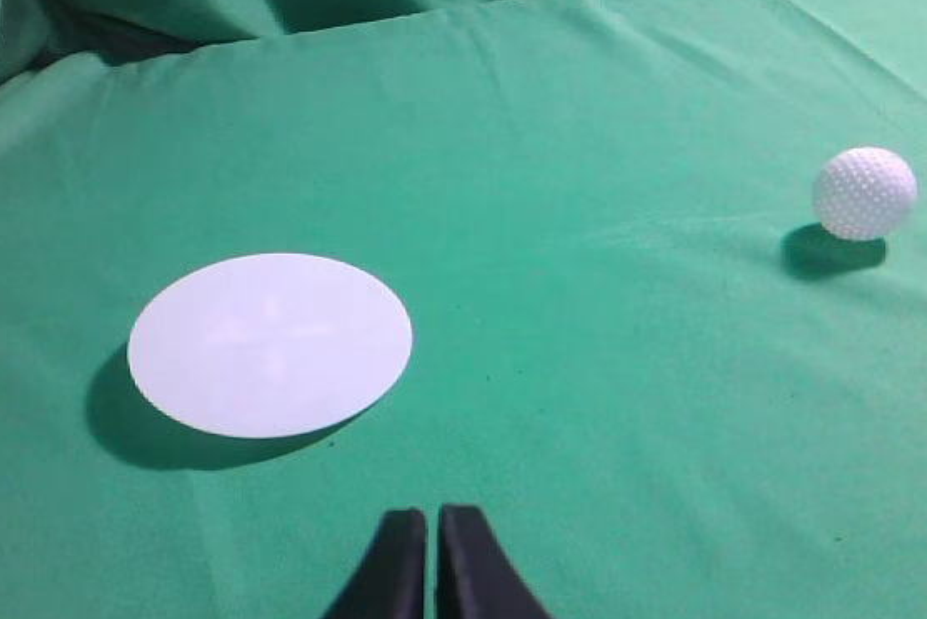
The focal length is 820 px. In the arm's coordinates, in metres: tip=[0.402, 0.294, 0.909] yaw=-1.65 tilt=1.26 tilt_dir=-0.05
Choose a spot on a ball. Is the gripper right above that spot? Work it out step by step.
Ball: at (866, 186)
Where the gripper would land: below the image
Error right in the image: about 0.170 m
Error up in the image: about 0.231 m
Image right, in the arm's axes = (cos(yaw), sin(yaw)) = (cos(-1.65), sin(-1.65)) = (-0.079, -0.997)
Image up, in the arm's axes = (-sin(yaw), cos(yaw)) = (0.997, -0.079)
Move = error right * image right + error up * image up = 0.170 * (-0.079, -0.997) + 0.231 * (0.997, -0.079) = (0.217, -0.188) m
Target = tip + move = (0.402, 0.294) + (0.217, -0.188) = (0.619, 0.106) m
Distance to move = sqrt(0.217^2 + (-0.188)^2) = 0.287 m
Lined up (within 0.02 m)? 0.287 >= 0.02, so no
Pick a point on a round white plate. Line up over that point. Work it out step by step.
Round white plate: at (265, 344)
Where the gripper would land: below the image
Error right in the image: about -0.080 m
Error up in the image: about 0.198 m
Image right, in the arm's axes = (cos(yaw), sin(yaw)) = (cos(-1.65), sin(-1.65)) = (-0.079, -0.997)
Image up, in the arm's axes = (-sin(yaw), cos(yaw)) = (0.997, -0.079)
Move = error right * image right + error up * image up = -0.080 * (-0.079, -0.997) + 0.198 * (0.997, -0.079) = (0.204, 0.064) m
Target = tip + move = (0.402, 0.294) + (0.204, 0.064) = (0.606, 0.358) m
Distance to move = sqrt(0.204^2 + 0.064^2) = 0.214 m
Lined up before the move (within 0.02 m)? 0.214 >= 0.02, so no
